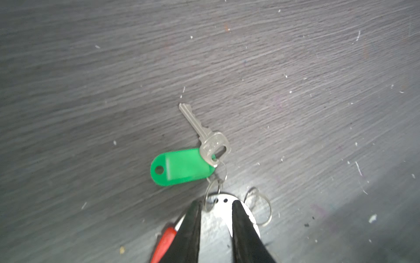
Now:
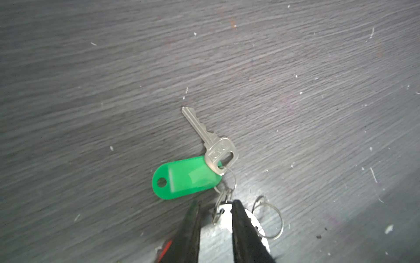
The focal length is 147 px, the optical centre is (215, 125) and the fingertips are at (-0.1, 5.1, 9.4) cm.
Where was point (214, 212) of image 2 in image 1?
[206, 199]
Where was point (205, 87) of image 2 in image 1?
[201, 86]
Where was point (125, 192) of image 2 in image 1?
[128, 183]
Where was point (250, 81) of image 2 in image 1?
[242, 81]
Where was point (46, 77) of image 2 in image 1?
[54, 77]
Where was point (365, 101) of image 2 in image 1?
[351, 99]
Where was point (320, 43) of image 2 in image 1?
[309, 45]
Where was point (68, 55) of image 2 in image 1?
[74, 57]
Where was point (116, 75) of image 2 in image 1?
[119, 75]
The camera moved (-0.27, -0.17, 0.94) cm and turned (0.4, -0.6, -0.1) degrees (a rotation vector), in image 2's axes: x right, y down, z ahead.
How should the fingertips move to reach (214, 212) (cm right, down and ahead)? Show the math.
Same point in image 1: (206, 199)
Lens distortion: small, but non-square pixels can throw off triangulation
Depth ≈ 10.9 cm
Right of the camera ≈ -0.1 cm
Down from the camera ≈ 6.0 cm
From the fingertips = (right, down, depth) − fingertips = (-0.1, 6.0, 10.9) − (-0.1, 5.1, 9.4) = (0.0, 0.9, 1.5) cm
Would closing now pinch that exact spot? maybe
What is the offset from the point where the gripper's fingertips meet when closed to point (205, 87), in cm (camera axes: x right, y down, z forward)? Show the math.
Same point in image 1: (201, 86)
Lens distortion: small
With the camera's turn undone = (201, 86) rotated by (-0.4, 0.6, 0.1) degrees = (203, 87)
Disparity in x = 203 − 205 = -2 px, too small to triangulate
Depth ≈ 11.0 cm
Right of the camera ≈ -0.8 cm
Down from the camera ≈ -2.7 cm
From the fingertips = (right, down, depth) − fingertips = (-0.8, -2.7, 11.0) − (-0.1, 5.1, 9.4) = (-0.7, -7.8, 1.6) cm
Would closing now pinch that exact spot? no
